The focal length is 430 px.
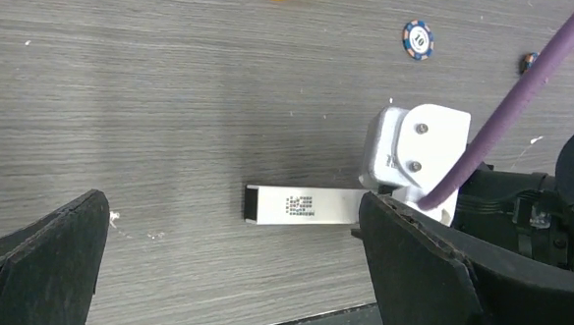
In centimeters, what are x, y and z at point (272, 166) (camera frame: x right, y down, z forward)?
(-1.3, 0.3, 35.4)

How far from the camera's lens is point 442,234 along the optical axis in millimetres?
109

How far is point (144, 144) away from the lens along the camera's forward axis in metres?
0.30

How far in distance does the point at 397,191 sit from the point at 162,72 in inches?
7.52

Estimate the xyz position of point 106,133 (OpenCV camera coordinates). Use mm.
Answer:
(-126, -21, 286)

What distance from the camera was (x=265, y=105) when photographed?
1.152 ft

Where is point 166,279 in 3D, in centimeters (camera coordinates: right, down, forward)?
(-8.9, 8.6, 30.7)

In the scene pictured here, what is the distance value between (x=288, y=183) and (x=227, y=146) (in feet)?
0.21

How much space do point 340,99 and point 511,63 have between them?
0.26 m

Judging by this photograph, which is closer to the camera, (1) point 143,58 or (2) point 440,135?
(2) point 440,135

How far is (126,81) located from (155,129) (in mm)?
40

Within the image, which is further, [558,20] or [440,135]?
[558,20]

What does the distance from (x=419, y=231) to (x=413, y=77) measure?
355mm

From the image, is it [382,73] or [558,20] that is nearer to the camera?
[382,73]

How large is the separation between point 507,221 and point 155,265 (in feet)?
0.76

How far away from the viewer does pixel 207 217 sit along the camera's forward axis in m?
0.32

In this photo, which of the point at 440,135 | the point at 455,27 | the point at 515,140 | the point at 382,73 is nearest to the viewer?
the point at 440,135

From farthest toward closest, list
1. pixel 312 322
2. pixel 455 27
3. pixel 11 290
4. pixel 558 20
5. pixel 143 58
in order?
pixel 558 20
pixel 455 27
pixel 312 322
pixel 143 58
pixel 11 290

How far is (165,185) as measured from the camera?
0.31 m

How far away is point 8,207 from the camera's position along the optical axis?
0.26m

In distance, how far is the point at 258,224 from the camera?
319mm

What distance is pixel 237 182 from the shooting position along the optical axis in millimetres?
337

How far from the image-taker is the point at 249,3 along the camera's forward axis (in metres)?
0.34
